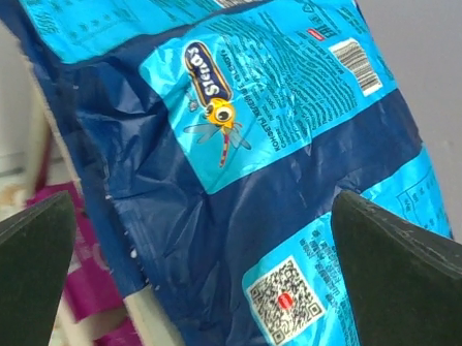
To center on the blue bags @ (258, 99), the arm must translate right.
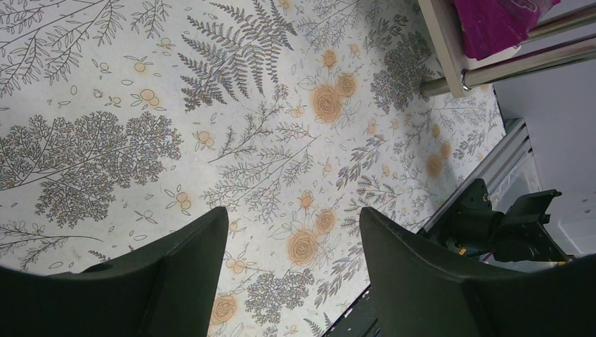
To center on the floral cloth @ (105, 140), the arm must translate left.
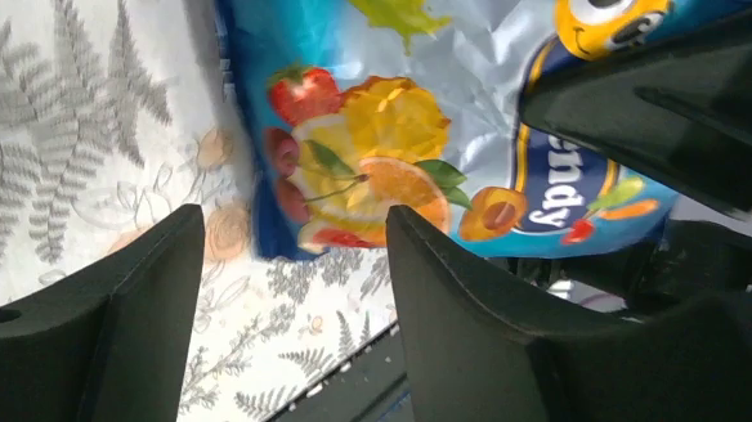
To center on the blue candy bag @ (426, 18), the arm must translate right.
